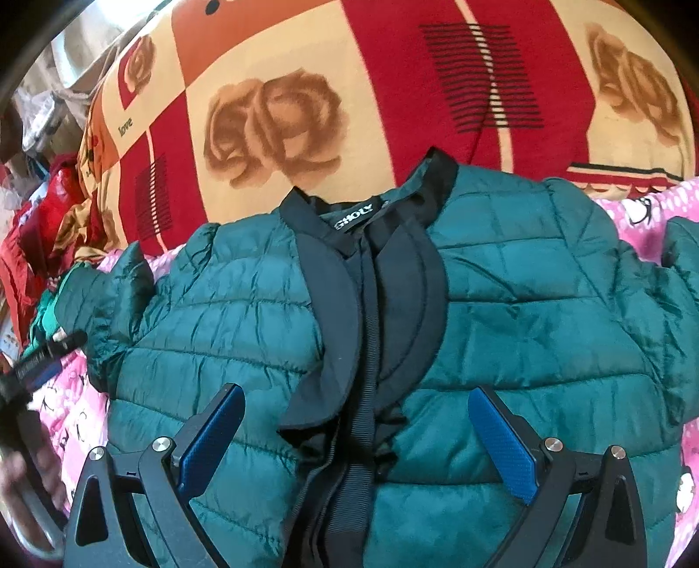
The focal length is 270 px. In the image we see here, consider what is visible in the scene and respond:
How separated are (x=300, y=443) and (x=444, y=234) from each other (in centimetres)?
16.5

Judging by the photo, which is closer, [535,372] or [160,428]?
[535,372]

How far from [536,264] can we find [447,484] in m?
0.14

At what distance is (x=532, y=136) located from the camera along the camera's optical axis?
183mm

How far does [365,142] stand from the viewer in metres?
0.24

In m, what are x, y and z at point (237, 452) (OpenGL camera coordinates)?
(-0.064, -0.079, -0.126)

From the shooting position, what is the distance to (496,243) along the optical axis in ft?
0.54

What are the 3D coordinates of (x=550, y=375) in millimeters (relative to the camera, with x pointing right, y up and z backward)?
(105, -34, -111)

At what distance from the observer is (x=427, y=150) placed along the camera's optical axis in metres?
0.22

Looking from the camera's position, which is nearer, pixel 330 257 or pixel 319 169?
pixel 330 257

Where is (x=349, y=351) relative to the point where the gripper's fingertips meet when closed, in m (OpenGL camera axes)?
(-0.002, 0.015, -0.010)

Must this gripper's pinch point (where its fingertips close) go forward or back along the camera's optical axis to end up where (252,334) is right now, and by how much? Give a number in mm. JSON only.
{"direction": "forward", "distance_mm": 42}

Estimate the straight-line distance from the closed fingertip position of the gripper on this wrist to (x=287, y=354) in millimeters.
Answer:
50

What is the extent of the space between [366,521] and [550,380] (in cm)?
11.3

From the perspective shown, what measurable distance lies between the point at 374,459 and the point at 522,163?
281 millimetres

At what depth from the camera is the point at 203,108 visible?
0.25 m

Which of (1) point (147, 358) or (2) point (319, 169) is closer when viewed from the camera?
(1) point (147, 358)

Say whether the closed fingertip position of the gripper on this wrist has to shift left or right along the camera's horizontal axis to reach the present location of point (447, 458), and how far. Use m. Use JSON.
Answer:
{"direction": "right", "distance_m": 0.042}

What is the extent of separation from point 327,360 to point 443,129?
0.24 meters

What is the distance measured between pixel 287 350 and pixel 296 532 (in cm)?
10.4

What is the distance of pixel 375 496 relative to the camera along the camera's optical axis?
0.330ft

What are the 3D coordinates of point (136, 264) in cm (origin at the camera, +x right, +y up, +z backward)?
(-24.0, 5.1, -22.7)

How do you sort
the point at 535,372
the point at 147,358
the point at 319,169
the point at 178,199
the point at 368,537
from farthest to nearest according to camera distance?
the point at 178,199
the point at 319,169
the point at 147,358
the point at 535,372
the point at 368,537

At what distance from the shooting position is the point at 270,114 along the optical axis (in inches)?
9.48

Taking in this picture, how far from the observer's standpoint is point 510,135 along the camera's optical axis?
0.627 ft

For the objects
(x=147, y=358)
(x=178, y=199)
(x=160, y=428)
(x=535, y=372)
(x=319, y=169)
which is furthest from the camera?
(x=178, y=199)

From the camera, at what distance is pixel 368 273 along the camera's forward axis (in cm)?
17.0
